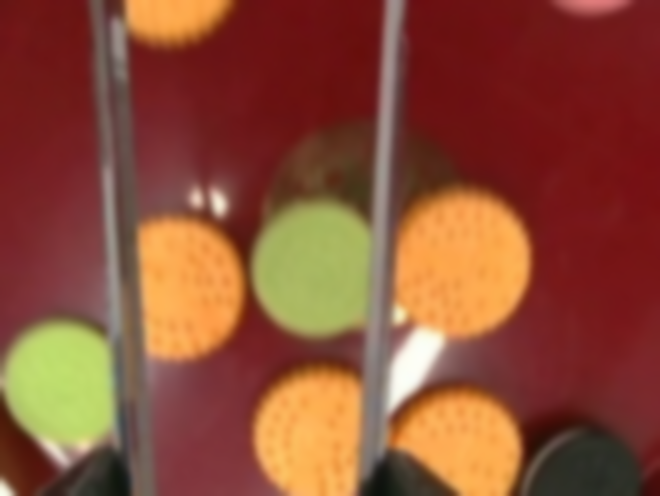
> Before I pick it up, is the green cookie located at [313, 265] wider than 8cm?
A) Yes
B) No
B)
